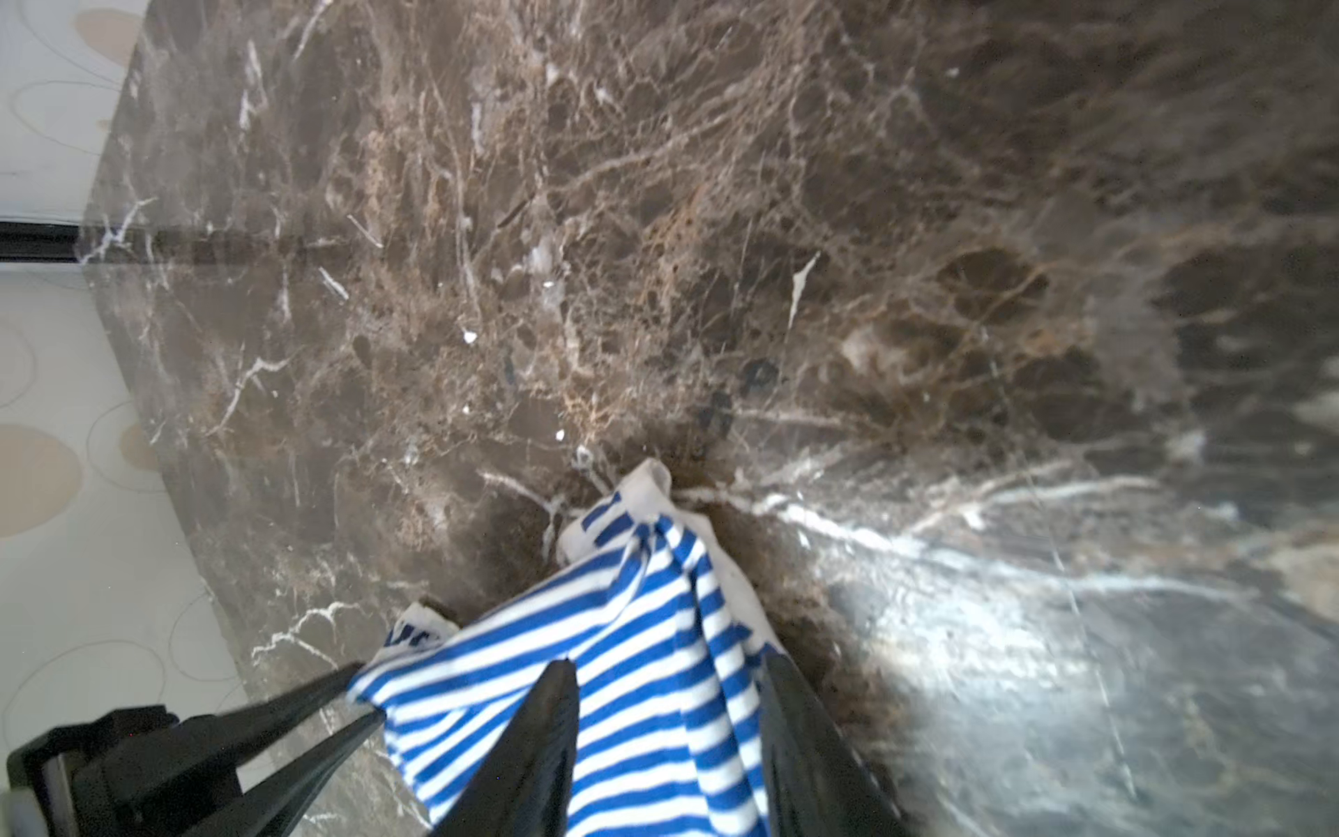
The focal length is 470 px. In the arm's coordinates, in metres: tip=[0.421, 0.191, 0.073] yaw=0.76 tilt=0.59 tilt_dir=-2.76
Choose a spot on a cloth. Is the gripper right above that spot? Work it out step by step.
Cloth: at (653, 612)
Spot straight below the gripper: (772, 549)
Offset right in the picture ≈ -0.029 m
Offset up in the picture ≈ -0.018 m
Picture right, in the arm's axes = (cos(yaw), sin(yaw)) = (cos(0.76), sin(0.76)) = (0.725, 0.689)
Picture up, in the arm's axes = (-sin(yaw), cos(yaw)) = (-0.689, 0.725)
Move = offset right * picture right + offset up * picture up = -0.029 * (0.725, 0.689) + (-0.018) * (-0.689, 0.725) = (-0.009, -0.033) m
Goal = tip + move = (0.421, 0.191) + (-0.009, -0.033) = (0.412, 0.158) m
Length of the move = sqrt((-0.009)^2 + (-0.033)^2) = 0.034 m
Lined up (within 0.02 m)? 0.034 >= 0.02, so no
